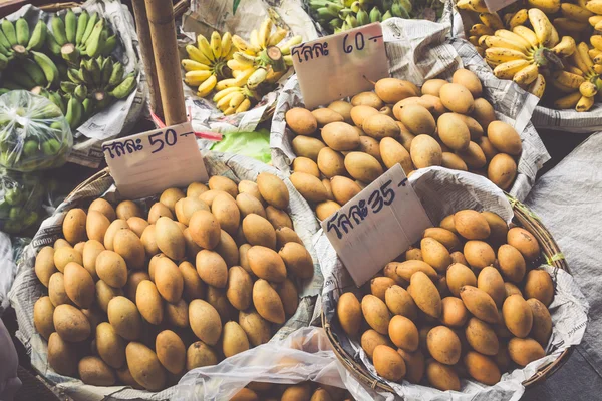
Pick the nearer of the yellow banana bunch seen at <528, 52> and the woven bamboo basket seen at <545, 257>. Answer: I'd say the woven bamboo basket.
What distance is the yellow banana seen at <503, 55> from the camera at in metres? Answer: The camera is 1.8 m from the yellow banana seen at <503, 55>.
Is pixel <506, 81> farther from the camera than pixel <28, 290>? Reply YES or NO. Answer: YES
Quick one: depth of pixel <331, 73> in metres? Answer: It's roughly 1.7 m from the lens.
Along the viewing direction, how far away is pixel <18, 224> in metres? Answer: Looks like 1.7 m.
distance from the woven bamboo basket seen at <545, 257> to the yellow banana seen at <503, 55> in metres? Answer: Roughly 0.5 m in a straight line.
